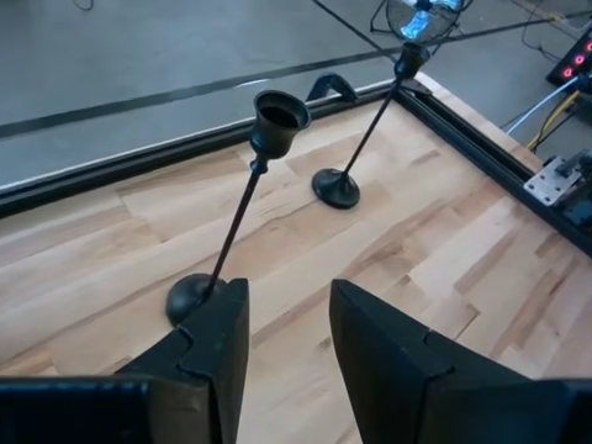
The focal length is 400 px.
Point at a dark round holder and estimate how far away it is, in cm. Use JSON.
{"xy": [334, 186], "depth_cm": 53.2}
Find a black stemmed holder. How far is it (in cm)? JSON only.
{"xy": [283, 111], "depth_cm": 22.3}
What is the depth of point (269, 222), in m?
0.48
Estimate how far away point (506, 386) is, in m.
0.04
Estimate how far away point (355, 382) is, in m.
0.09
